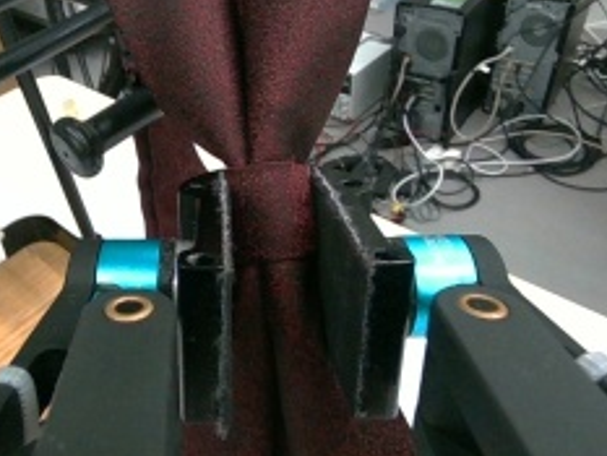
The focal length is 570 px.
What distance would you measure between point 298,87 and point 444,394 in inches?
2.10

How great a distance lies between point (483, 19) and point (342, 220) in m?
1.465

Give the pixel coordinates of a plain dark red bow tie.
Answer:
(246, 29)

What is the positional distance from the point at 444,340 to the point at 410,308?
0.012 m

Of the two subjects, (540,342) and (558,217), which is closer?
(540,342)

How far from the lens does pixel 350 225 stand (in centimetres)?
9.0

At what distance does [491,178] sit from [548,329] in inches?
56.61

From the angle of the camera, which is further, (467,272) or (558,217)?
(558,217)

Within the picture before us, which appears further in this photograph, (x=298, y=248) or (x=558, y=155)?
(x=558, y=155)

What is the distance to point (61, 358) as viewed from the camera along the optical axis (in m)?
0.070

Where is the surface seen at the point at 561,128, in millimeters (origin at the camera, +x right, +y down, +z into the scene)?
(653, -259, 1568)

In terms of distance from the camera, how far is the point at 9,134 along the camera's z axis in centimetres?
44.7

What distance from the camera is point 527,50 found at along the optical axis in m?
1.478

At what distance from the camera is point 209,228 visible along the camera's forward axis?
3.45 inches

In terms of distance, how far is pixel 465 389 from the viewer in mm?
65

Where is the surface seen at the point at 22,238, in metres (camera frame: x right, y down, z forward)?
(-0.173, 0.007, 0.326)

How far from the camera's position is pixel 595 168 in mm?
1472

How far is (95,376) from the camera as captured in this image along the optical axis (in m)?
0.057
